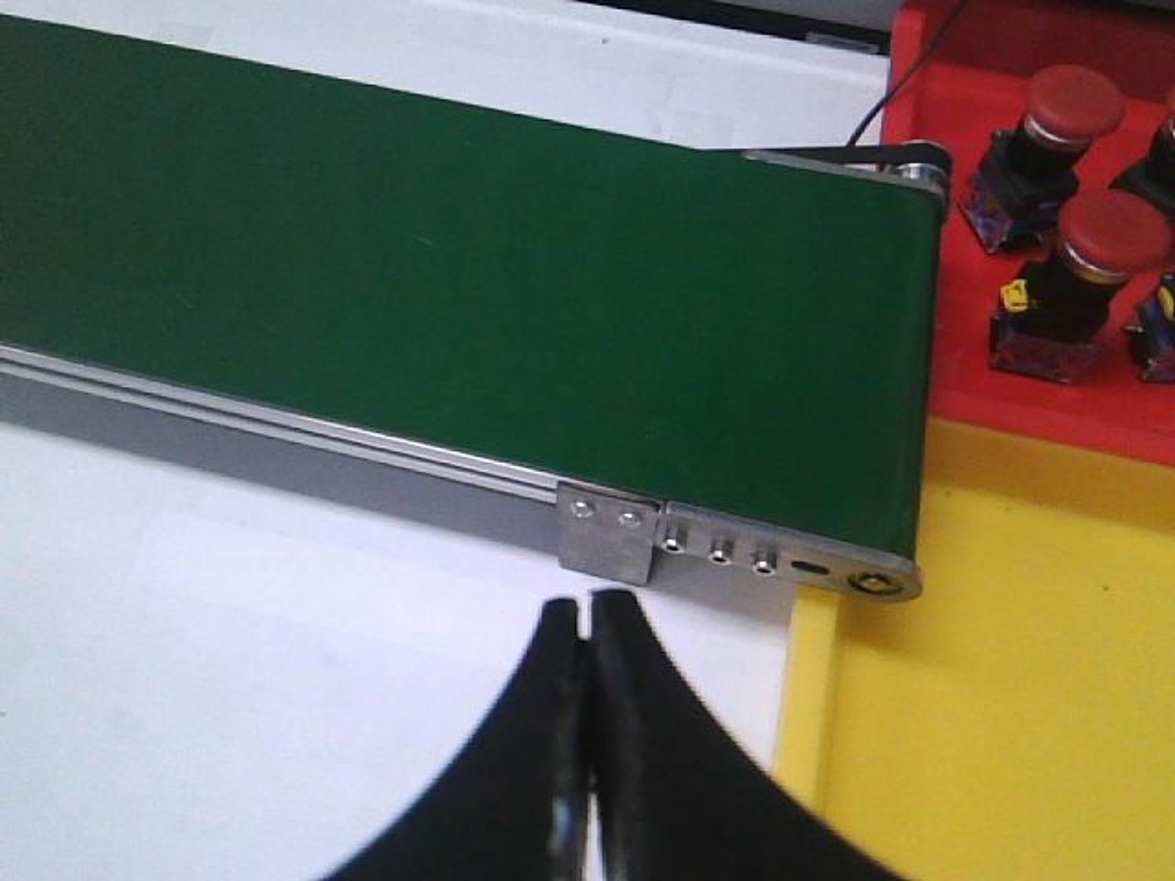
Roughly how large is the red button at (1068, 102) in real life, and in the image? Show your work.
Real span ≈ 3.7 cm
Edges: (1027, 102), (1124, 102)
Span in pixels = 1124 - 1027 = 97 px
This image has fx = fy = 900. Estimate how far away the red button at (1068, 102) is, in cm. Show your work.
Depth = focal length * real span / span in pixels = 900 * 3.7 / 97 = 34.3 cm
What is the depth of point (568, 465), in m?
0.285
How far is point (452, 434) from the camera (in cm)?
28.9
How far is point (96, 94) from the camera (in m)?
0.363
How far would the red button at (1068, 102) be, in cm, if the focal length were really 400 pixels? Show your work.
Depth = focal length * real span / span in pixels = 400 * 3.7 / 97 = 15.3 cm
